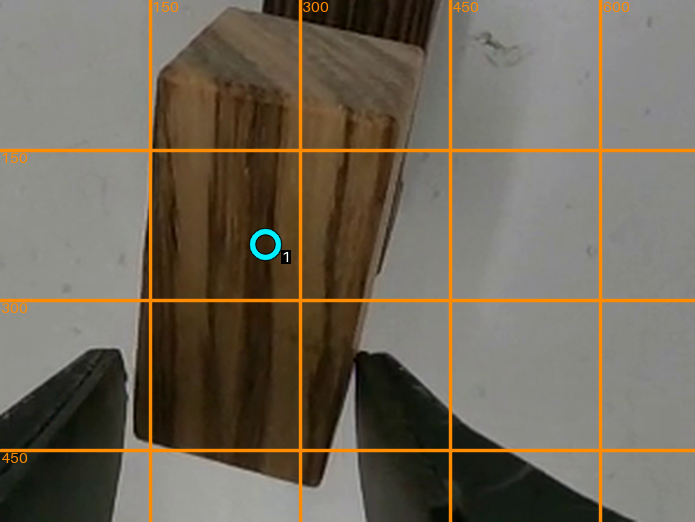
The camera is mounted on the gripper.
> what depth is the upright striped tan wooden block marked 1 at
11.7 cm.
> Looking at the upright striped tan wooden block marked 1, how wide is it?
3.0 cm.
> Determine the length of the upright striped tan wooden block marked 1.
6.4 cm.
